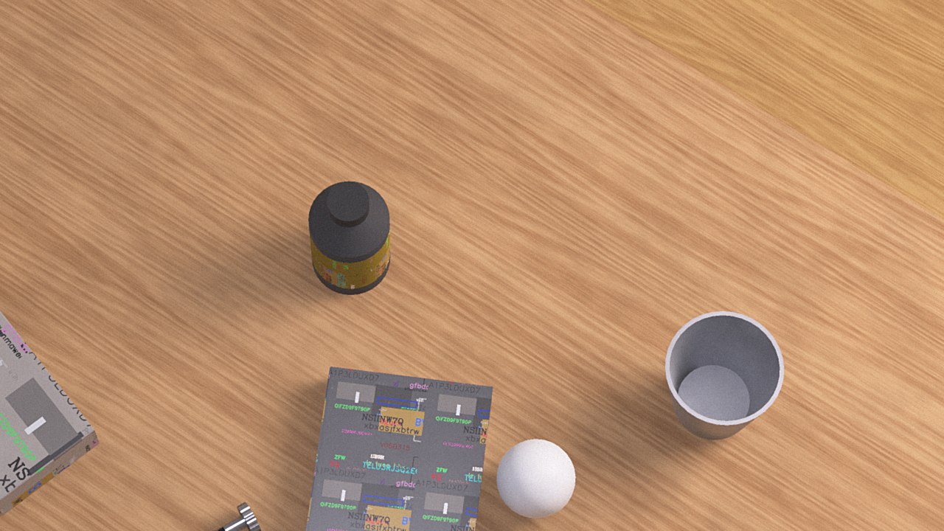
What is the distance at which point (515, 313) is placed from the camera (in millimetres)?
2200

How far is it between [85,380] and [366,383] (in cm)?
20.9

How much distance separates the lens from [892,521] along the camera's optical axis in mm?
2154

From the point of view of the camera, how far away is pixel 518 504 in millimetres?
2111

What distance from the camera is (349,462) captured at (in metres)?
2.13

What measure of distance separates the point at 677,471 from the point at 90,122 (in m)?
0.52

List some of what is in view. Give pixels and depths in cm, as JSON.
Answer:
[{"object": "cup", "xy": [722, 373], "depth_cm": 218.4}]

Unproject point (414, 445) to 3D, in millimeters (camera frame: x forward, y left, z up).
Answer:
(2135, 42, -130)

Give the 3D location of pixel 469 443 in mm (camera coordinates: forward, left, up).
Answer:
(2137, 2, -128)

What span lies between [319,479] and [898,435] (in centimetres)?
42.6

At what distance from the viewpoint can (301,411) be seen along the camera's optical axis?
7.125 ft

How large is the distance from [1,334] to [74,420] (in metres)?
0.09

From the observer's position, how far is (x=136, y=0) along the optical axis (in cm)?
227.6

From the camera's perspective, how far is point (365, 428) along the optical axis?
7.018 feet

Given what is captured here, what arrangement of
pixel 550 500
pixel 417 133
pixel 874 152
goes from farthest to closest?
pixel 874 152 → pixel 417 133 → pixel 550 500

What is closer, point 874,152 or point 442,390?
point 442,390

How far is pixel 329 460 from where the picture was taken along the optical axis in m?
2.13

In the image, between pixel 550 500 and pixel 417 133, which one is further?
pixel 417 133
